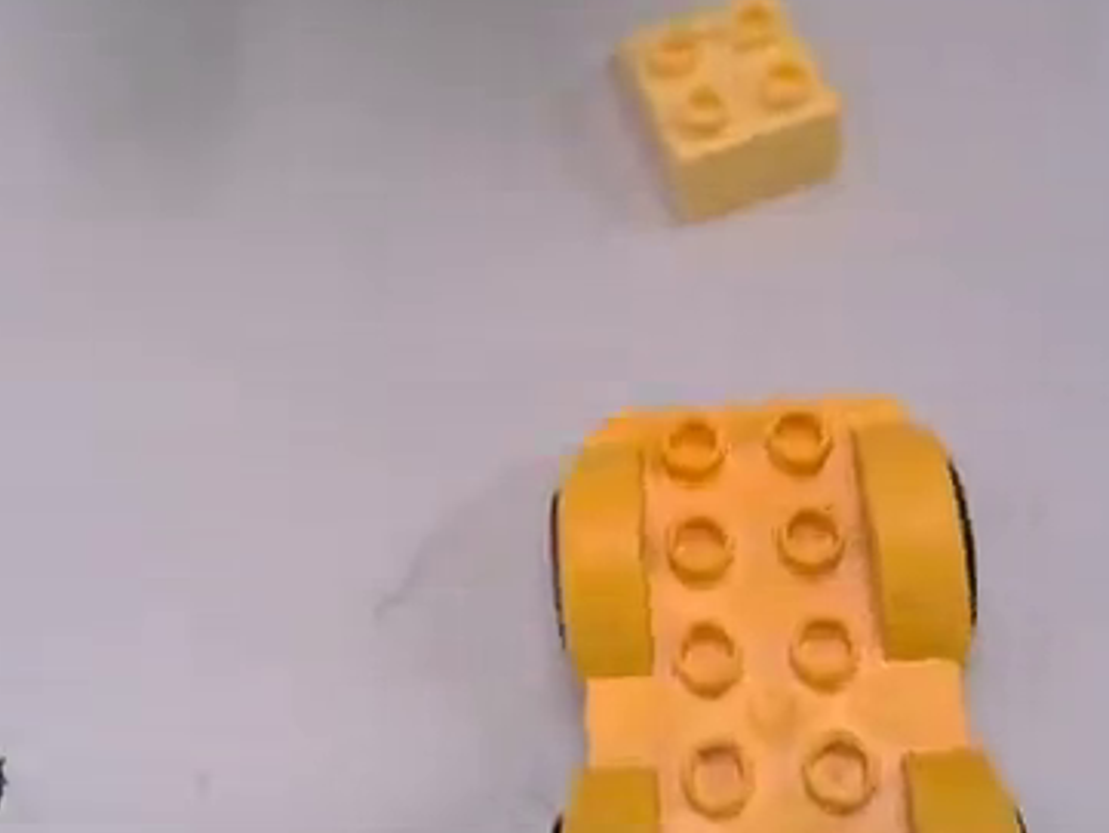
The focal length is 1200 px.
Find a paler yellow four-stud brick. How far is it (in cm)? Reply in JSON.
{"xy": [741, 115], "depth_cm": 22.3}
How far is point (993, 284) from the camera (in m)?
0.22
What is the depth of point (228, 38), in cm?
28.5
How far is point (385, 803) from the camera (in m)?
0.18
